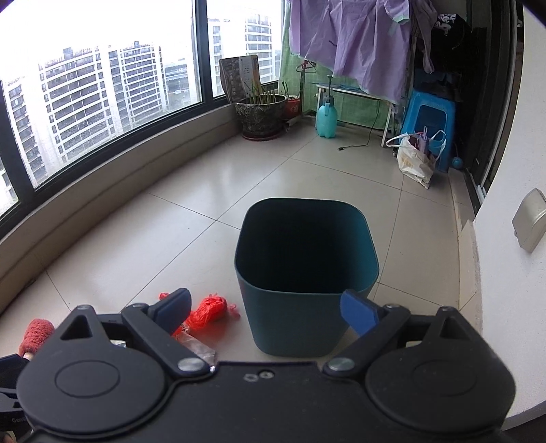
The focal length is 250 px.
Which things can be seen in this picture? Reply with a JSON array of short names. ["dark green bin", "gripper jaws", "potted plant", "teal spray bottle", "blue stool", "white bag", "hanging purple clothing", "window", "red crumpled item"]
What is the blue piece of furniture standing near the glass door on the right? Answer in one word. Stool
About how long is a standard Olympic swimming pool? A standard Olympic swimming pool is 50 metres long.
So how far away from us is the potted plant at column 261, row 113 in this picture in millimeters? 1340 mm, roughly.
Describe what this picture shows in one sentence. A gripper's black jaws are in front of an open dark green bin on a tiled balcony, with laundry hanging at the back and tall buildings outside the window.
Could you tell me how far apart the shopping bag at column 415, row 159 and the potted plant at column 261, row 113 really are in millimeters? About 867 mm, straight-line.
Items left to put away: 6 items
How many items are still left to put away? 6 items
